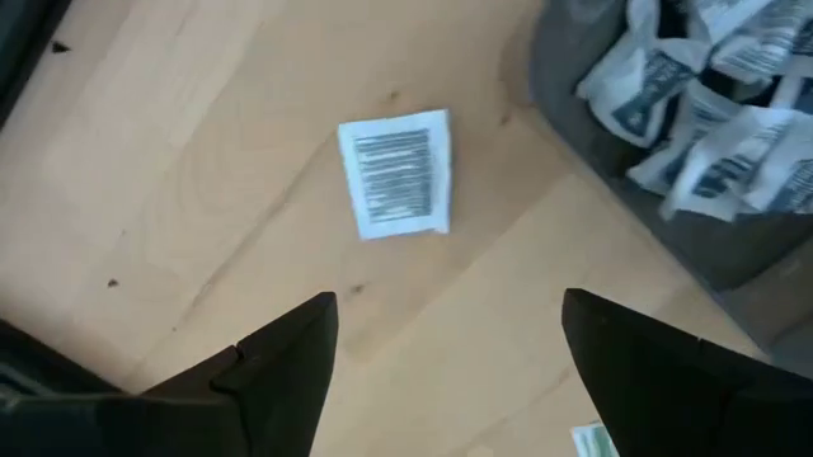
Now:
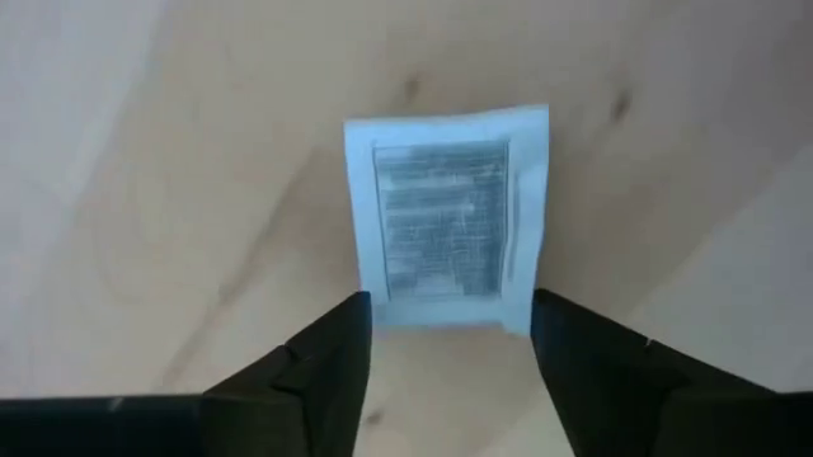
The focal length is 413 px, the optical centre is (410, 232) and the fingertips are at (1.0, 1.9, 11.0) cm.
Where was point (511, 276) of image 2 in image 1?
[437, 202]
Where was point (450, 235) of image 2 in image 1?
[401, 183]
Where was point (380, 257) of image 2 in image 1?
[363, 198]
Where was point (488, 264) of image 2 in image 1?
[424, 198]
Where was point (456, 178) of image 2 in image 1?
[402, 152]
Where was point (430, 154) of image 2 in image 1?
[386, 140]
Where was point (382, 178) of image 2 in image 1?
[360, 155]
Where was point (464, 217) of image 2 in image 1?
[408, 173]
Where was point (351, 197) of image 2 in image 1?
[344, 165]
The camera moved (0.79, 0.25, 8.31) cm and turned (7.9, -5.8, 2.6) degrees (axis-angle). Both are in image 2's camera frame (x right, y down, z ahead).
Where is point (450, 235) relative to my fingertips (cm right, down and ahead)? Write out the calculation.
Match in image 1: (401, 183)
Lens distortion: small
Corrected for the turn = (401, 183) rotated by (-7.9, 5.8, -2.6) degrees = (442, 240)
Shift in x = 442 - 450 = -8 px, too small to triangulate
Depth ≈ 10.0 cm
Right of the camera = (x - centre x) * depth / focal length = (450 - 410) * 10.0 / 413 = 1.0 cm
Down from the camera = (y - centre y) * depth / focal length = (235 - 232) * 10.0 / 413 = 0.1 cm
From the fingertips = (right, down, depth) - fingertips = (1.0, 0.1, 10.0) - (1.0, 1.9, 11.0) = (0.0, -1.8, -1.0) cm
Between the fingers? no
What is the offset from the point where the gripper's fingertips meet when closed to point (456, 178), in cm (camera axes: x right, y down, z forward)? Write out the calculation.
Match in image 1: (402, 152)
Lens distortion: small
Corrected for the turn = (402, 152) rotated by (-7.9, 5.8, -2.6) degrees = (441, 209)
Shift in y = 209 - 178 = 31 px
Pixels from centre = 209 - 232 = -23 px
Depth = (focal length * move down - pixels from centre * move ahead) / shift = (413 * 0.25 - (-23) * 8.31) / 31 = (103.25 - (-191.13)) / 31 = 294.38 / 31 = 9.5 cm
Right of the camera = (x - centre x) * depth / focal length = (456 - 410) * 9.5 / 413 = 1.1 cm
Down from the camera = (y - centre y) * depth / focal length = (178 - 232) * 9.5 / 413 = -1.2 cm
From the fingertips = (right, down, depth) - fingertips = (1.1, -1.2, 9.5) - (1.0, 1.9, 11.0) = (0.1, -3.1, -1.5) cm
Between the fingers? no
